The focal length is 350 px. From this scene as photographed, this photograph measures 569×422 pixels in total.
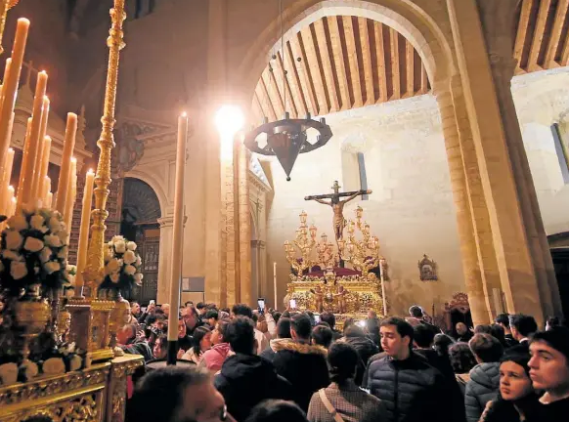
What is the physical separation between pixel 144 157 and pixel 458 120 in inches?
305

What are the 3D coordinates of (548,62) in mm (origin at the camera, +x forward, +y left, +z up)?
(10257, -7850, 4430)

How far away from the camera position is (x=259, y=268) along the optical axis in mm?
12233

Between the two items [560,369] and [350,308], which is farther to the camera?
[350,308]

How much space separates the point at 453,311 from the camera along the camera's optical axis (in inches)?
353

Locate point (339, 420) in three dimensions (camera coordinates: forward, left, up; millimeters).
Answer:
(1667, -257, -972)

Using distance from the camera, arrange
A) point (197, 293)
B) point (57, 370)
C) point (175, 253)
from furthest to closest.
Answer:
point (197, 293), point (175, 253), point (57, 370)

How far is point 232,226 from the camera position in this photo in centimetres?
771

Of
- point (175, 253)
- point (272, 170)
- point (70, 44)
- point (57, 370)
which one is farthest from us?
point (272, 170)

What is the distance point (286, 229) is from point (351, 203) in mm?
2512

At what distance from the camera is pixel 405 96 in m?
12.3

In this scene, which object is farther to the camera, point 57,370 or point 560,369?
point 560,369

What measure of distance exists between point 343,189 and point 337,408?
1120 centimetres

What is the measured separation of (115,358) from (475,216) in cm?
628

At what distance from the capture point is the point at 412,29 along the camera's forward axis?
7.42m

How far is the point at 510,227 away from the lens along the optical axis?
5701mm

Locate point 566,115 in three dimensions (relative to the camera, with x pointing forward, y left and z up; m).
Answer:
(10.72, -8.71, 2.95)

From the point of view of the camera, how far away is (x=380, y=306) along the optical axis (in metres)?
7.87

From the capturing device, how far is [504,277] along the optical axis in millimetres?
5642

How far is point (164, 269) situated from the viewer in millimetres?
8727

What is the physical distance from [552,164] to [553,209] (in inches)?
56.1

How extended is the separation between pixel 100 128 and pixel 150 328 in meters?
7.26

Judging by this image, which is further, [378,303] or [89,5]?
[89,5]
